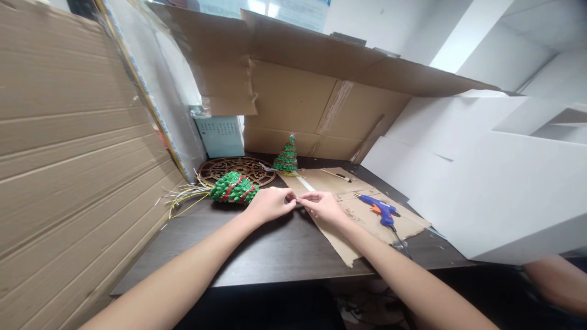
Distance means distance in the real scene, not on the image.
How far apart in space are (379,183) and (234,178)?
59.4 cm

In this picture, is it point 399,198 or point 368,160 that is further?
point 368,160

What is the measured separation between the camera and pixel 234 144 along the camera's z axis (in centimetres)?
60.1

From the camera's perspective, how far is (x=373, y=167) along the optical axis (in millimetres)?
739

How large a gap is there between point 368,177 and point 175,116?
75.7cm

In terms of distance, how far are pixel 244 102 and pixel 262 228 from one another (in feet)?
1.68

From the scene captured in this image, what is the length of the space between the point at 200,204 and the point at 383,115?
0.80m

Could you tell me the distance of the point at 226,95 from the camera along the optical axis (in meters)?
0.48

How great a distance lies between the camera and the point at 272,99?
54.9 centimetres

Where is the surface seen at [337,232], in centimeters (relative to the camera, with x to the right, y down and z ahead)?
(10.6, 20.8, 34.0)

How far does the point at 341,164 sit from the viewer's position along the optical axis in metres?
0.79

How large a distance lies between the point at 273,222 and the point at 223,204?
0.14 meters

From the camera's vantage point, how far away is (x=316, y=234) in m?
0.33

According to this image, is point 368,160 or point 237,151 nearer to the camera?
point 237,151

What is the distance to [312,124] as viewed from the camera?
2.108 ft

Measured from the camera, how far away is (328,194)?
37.0cm

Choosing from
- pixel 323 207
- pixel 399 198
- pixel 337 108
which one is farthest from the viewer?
pixel 337 108

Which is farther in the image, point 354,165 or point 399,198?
point 354,165

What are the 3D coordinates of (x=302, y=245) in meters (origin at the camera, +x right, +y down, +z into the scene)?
(0.023, 0.221, 0.304)

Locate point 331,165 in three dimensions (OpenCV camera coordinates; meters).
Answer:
(0.211, -0.004, 0.772)

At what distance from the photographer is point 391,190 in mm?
591

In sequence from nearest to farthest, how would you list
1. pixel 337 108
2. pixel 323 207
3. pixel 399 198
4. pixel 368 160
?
pixel 323 207 → pixel 399 198 → pixel 337 108 → pixel 368 160

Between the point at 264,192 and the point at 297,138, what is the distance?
0.46 m
